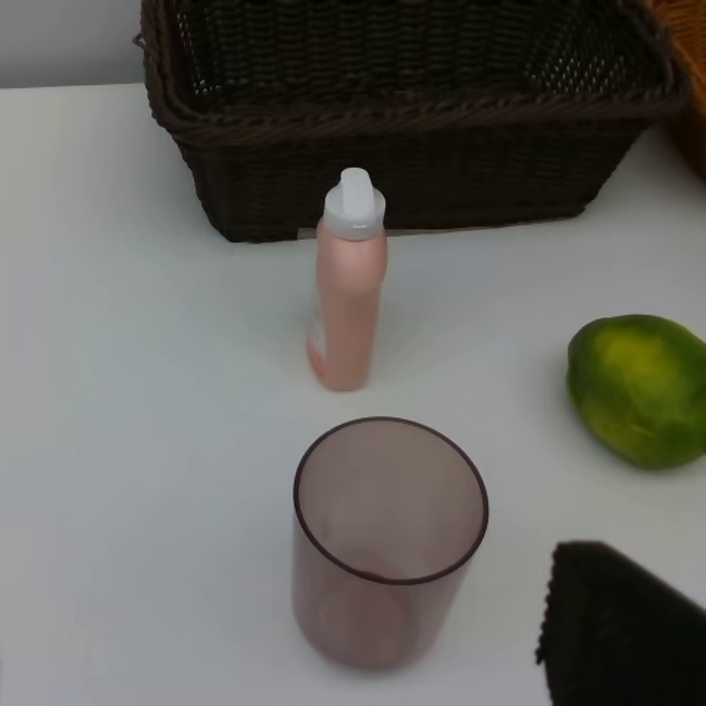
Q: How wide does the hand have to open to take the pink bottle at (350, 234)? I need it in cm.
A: Approximately 3.2 cm.
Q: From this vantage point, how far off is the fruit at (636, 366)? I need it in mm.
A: It's about 414 mm away.
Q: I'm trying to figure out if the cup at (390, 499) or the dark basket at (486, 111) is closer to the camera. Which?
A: The cup is nearer.
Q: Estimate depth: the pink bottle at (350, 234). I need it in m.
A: Around 0.406 m.
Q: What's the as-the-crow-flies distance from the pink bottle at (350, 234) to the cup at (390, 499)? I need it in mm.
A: My estimate is 121 mm.
